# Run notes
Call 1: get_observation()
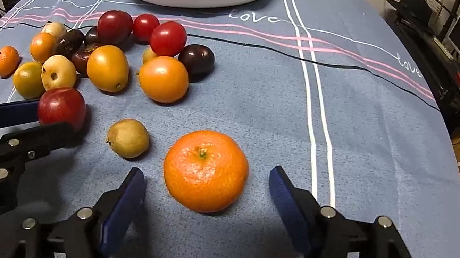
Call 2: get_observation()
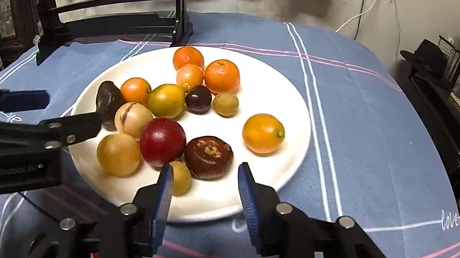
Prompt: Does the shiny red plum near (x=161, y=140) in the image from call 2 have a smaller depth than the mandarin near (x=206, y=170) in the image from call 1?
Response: No.

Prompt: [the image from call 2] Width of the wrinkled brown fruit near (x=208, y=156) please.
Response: About 41 millimeters.

